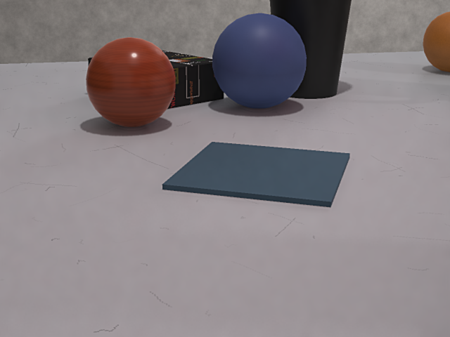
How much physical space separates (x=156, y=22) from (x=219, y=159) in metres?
2.81

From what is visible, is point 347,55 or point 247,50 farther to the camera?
point 347,55

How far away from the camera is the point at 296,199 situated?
298 millimetres

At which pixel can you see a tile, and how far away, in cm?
(263, 173), 33.1 cm

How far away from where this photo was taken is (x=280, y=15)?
0.51 m

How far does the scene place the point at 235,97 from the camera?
46.8 centimetres

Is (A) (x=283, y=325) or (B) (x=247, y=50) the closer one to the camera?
(A) (x=283, y=325)

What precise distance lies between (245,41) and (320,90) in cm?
9.6

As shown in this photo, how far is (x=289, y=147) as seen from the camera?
388 millimetres

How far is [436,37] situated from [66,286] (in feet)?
1.63

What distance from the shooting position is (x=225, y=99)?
51.6 cm

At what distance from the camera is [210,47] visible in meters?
3.13

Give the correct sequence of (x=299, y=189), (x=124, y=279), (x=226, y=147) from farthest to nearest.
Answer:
(x=226, y=147) → (x=299, y=189) → (x=124, y=279)

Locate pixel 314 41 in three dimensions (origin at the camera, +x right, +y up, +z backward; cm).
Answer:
(6.8, 9.6, -50.2)

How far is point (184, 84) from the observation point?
0.49 metres

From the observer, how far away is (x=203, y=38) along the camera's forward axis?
122.54 inches

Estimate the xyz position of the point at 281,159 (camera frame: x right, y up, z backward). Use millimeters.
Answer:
(30, 5, -355)
